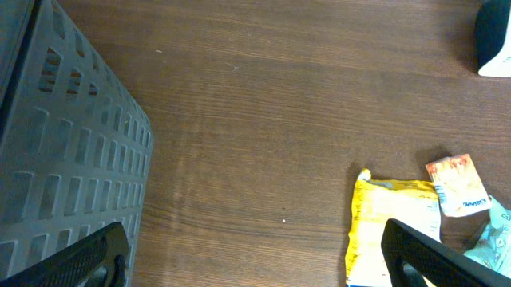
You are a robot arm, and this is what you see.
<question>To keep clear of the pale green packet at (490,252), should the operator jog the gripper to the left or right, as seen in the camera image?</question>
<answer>Left</answer>
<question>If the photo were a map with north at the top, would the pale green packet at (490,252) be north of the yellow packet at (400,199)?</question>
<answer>No</answer>
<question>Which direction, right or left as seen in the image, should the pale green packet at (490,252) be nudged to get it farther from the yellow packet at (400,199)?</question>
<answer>Right</answer>
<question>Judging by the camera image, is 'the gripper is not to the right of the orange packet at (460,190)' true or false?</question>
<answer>True</answer>
